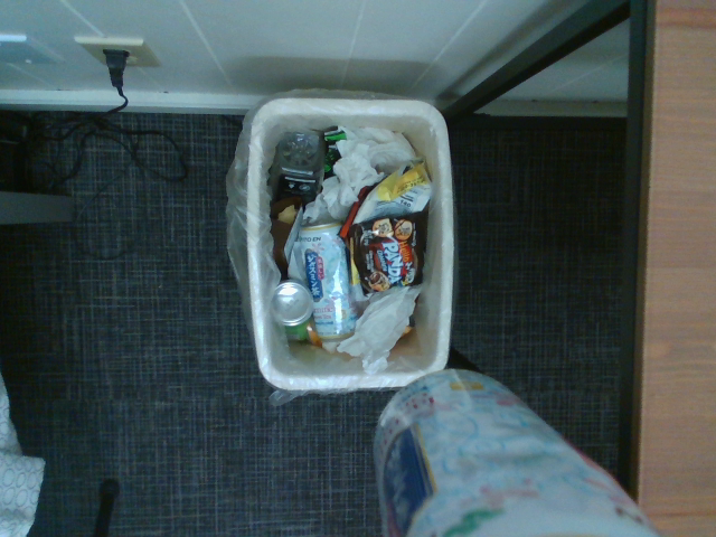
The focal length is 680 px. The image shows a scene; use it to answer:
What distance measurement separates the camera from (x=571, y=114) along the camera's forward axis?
0.882 metres

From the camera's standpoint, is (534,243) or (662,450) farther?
(534,243)

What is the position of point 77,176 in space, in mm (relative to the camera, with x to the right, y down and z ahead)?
(-334, -102, 811)

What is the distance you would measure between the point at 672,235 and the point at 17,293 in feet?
2.397

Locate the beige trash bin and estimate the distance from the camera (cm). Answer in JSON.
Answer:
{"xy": [441, 224], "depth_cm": 65.9}

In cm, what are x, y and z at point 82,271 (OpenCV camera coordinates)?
(-33.4, 1.1, 82.4)

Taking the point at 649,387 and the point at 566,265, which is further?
the point at 566,265

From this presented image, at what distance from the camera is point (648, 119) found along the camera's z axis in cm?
38.7

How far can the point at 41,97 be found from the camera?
2.507 feet

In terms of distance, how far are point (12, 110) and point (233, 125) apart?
0.815ft

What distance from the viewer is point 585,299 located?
914mm

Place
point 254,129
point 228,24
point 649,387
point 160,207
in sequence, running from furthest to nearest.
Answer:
point 160,207 → point 254,129 → point 228,24 → point 649,387

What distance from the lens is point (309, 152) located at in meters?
0.668

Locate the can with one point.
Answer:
(491, 459)

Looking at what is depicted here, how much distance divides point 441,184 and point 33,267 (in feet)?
1.651

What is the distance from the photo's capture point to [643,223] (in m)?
0.395

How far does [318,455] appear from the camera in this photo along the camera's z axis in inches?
34.25

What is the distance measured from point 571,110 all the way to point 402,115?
1.084 feet

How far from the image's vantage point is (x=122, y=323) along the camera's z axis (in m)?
0.834
